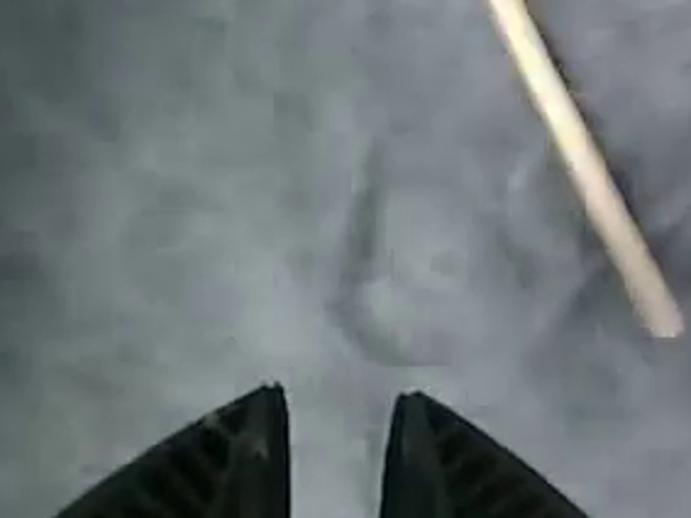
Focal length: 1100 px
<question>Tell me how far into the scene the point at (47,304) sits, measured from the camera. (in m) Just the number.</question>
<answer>0.218</answer>
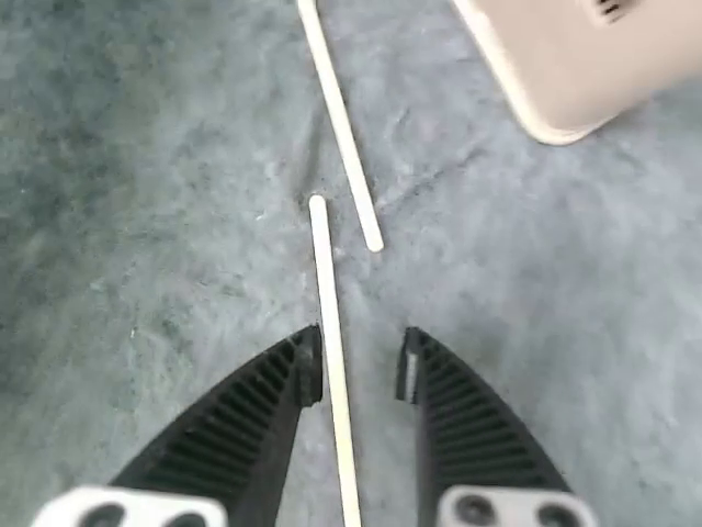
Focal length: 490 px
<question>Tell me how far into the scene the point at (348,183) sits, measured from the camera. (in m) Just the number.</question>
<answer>0.190</answer>
